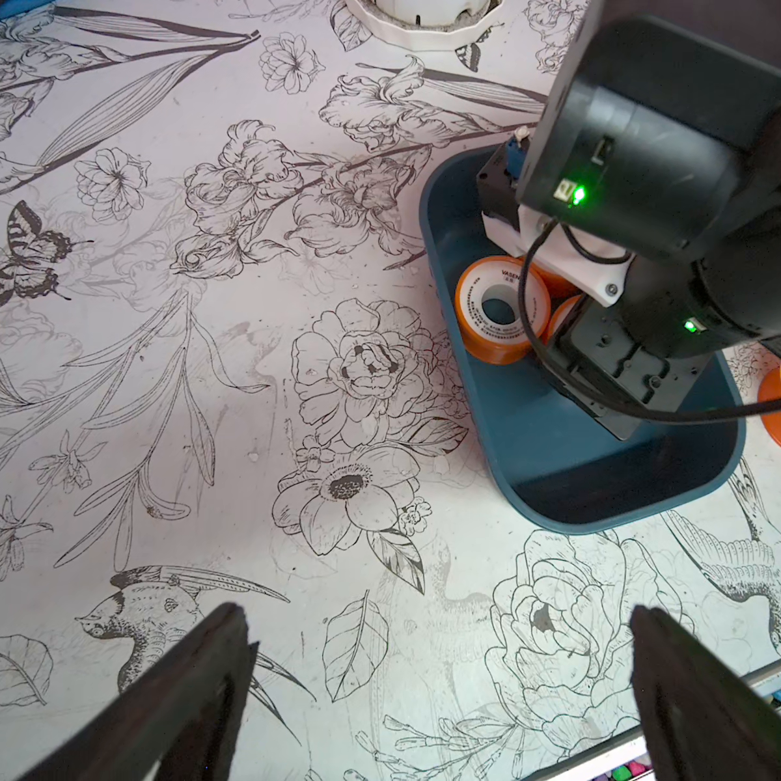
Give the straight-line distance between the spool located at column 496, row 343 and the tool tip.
About 22.8 cm.

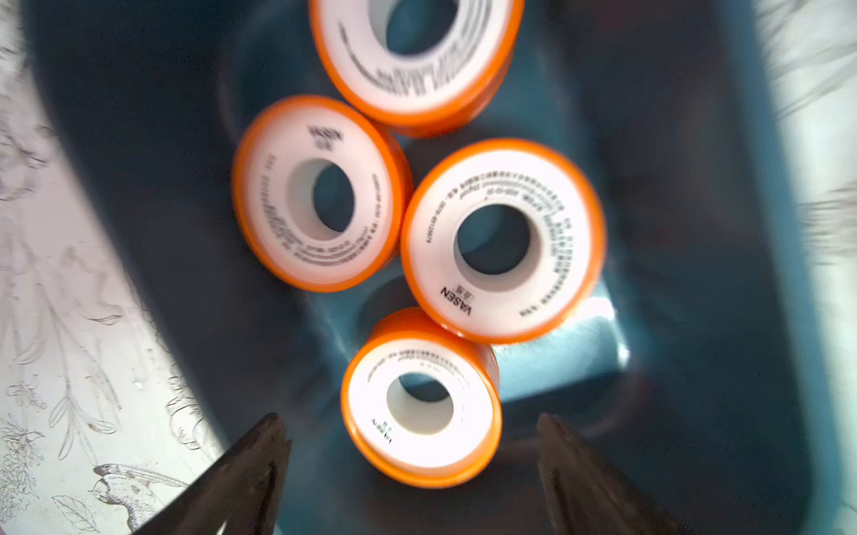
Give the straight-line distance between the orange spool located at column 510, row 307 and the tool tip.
About 5.3 cm.

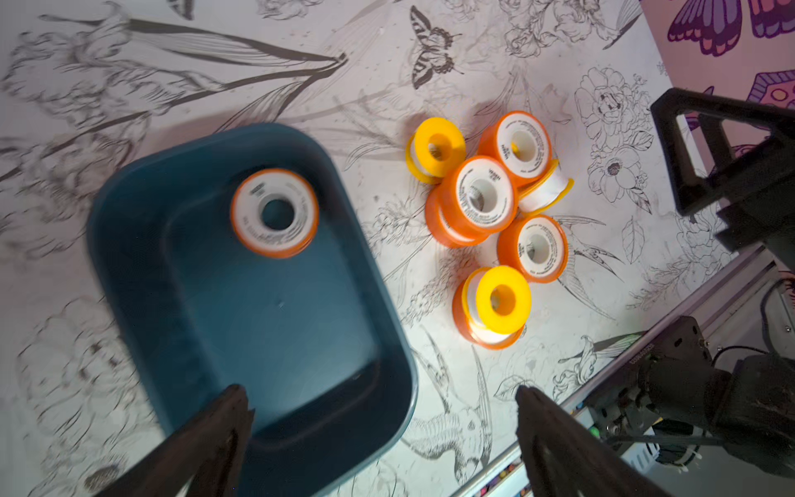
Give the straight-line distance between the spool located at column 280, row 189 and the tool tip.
About 19.2 cm.

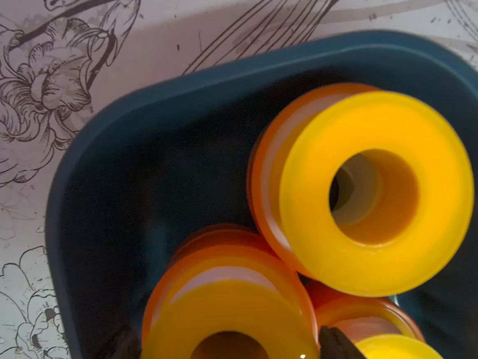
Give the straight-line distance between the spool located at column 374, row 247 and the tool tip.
About 5.6 cm.

